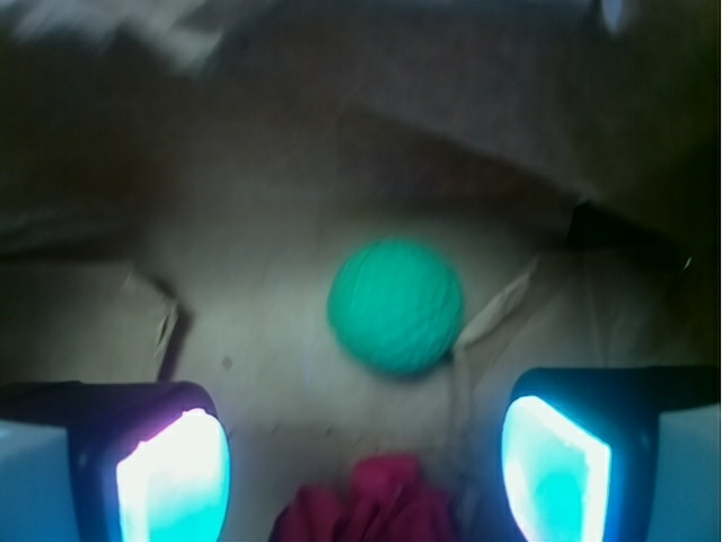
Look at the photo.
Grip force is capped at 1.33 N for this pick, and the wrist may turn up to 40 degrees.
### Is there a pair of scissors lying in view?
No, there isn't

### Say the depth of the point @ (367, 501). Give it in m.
0.098

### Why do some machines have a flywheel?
A flywheel stores rotational energy and helps keep the machine's speed steady.

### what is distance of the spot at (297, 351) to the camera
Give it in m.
0.132

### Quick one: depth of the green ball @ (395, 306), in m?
0.101

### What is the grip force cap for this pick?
The grip force is capped at 1.33 N.

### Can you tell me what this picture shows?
A green ball sits on a dim brown surface that looks like cardboard or paper, with a crumpled pinkish-red item below it and two brightly lit gripper fingers at the bottom corners.

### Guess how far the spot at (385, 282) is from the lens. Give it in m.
0.103

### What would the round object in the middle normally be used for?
Playing, throwing or catching

